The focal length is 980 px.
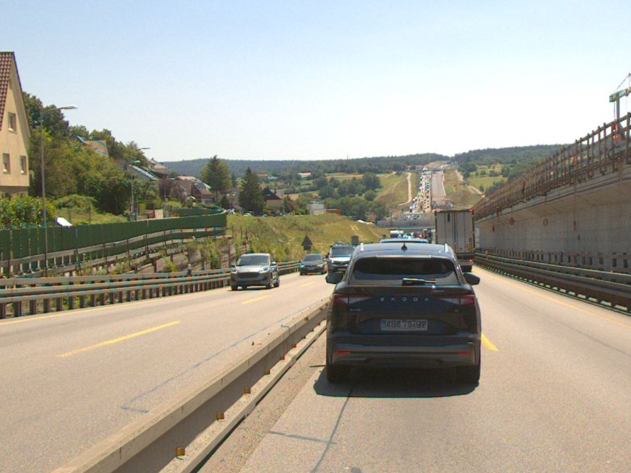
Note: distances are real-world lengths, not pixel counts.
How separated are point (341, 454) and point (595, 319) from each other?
52.4 ft

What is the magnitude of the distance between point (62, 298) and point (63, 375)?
53.5ft

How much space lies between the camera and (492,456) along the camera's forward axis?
7.34 meters

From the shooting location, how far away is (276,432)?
27.7ft

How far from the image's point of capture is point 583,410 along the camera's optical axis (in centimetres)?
937

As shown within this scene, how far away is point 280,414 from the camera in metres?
9.47

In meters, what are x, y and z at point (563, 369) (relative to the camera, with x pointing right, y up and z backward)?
(3.26, -1.66, -12.61)

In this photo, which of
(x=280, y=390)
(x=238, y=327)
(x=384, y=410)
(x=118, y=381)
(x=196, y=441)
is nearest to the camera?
(x=196, y=441)

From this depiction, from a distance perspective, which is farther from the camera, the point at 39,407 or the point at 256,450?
the point at 39,407

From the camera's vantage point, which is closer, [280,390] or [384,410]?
[384,410]

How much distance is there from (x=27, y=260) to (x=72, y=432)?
2072 cm

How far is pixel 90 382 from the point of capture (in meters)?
11.9

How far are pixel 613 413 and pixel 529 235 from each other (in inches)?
2593

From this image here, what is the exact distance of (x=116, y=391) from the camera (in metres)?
11.2

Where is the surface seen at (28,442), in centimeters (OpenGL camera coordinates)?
(-235, -162, -838)

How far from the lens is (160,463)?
20.5 feet

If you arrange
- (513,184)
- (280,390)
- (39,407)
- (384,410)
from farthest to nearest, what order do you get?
(513,184), (280,390), (39,407), (384,410)

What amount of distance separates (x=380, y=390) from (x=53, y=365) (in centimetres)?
526

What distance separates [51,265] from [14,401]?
22325 millimetres

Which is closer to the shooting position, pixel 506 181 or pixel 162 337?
pixel 162 337

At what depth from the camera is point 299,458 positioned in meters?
7.28

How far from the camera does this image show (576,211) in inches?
2045

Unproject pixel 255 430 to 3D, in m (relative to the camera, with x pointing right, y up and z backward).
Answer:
(-0.51, -1.59, -8.49)
